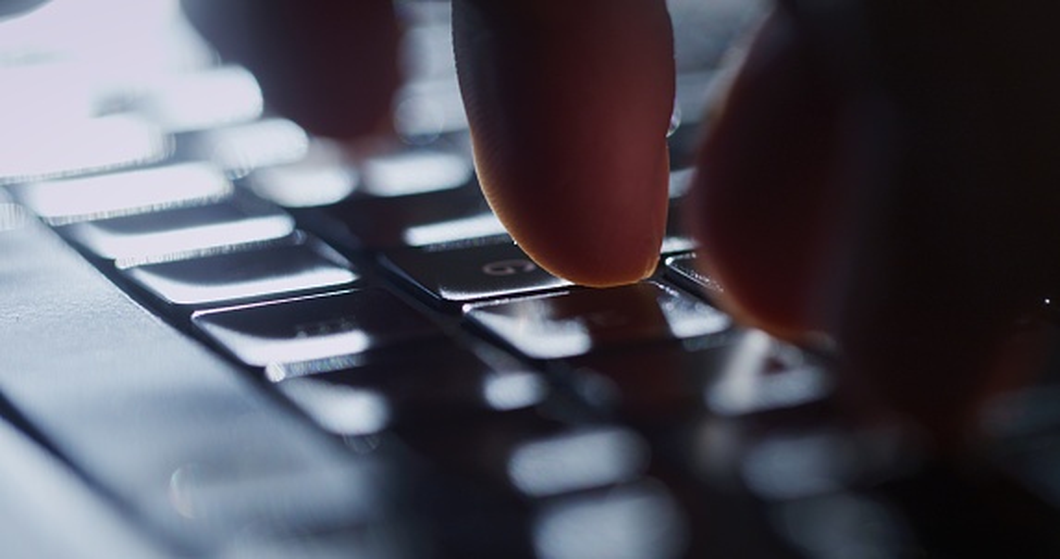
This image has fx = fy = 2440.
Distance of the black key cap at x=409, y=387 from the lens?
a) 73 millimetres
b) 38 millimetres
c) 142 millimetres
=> c
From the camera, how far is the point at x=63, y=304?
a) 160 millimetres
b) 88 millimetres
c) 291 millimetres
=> a
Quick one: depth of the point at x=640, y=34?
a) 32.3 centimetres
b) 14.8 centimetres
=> b
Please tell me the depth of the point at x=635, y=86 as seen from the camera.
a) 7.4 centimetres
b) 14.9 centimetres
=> b
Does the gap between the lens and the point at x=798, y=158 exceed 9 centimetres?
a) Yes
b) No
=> a
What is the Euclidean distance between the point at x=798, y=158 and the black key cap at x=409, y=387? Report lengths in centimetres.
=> 2.8 centimetres
